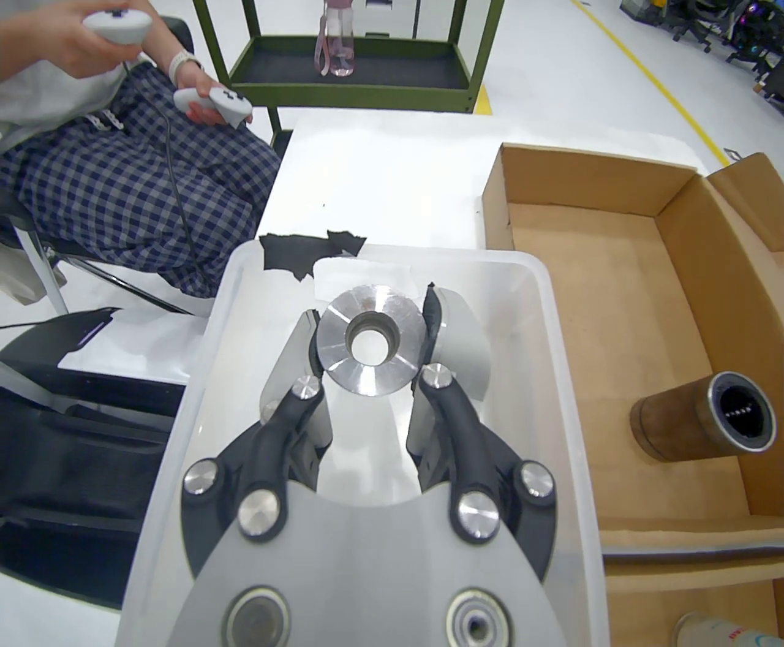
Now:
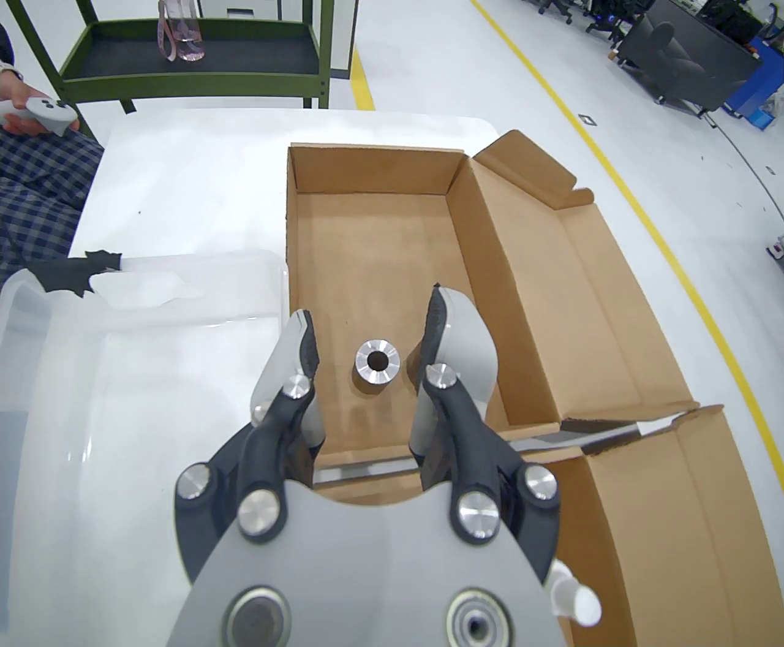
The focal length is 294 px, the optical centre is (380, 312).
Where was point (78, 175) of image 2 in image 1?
[248, 168]
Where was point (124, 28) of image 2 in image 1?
[282, 43]
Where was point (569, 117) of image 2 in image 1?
[715, 151]
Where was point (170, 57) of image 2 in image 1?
[323, 72]
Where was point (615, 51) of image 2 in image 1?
[761, 84]
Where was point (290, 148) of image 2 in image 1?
[503, 148]
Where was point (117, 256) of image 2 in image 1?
[362, 240]
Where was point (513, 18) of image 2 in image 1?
[645, 44]
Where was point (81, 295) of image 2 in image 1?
[300, 278]
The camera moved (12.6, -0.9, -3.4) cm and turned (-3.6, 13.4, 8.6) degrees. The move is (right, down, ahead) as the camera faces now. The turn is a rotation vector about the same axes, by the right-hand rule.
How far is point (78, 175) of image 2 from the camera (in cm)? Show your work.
In image 1: (248, 168)
Lens distortion: too large to triangulate
Depth ~ 46.3 cm
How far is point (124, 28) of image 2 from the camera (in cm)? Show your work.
In image 1: (282, 43)
Lens distortion: too large to triangulate
Depth ~ 74.7 cm
